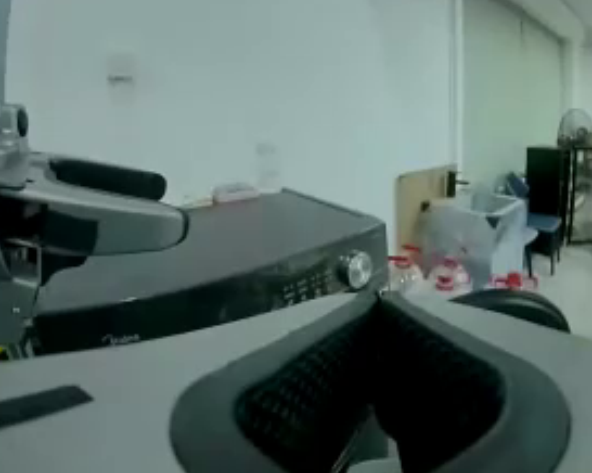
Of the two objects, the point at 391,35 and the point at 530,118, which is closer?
the point at 391,35

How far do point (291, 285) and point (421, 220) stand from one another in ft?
5.28

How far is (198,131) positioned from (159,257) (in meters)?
0.78

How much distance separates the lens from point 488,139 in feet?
8.15

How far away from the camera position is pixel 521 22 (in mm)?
2526

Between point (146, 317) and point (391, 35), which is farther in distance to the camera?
point (391, 35)

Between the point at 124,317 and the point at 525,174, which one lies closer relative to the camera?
the point at 124,317

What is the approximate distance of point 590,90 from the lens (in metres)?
3.35

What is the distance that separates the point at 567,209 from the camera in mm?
2437

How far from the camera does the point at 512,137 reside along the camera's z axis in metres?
2.74

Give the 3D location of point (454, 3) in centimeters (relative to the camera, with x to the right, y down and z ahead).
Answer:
(105.0, -158.6, 167.4)

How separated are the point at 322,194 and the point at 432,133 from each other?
36.83 inches

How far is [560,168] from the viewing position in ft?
7.45

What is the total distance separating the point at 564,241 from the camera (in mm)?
2665

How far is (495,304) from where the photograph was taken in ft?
1.90

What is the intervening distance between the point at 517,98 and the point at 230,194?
332.8cm

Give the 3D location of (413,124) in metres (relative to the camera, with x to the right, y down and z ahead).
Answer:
(0.688, -0.651, 1.774)
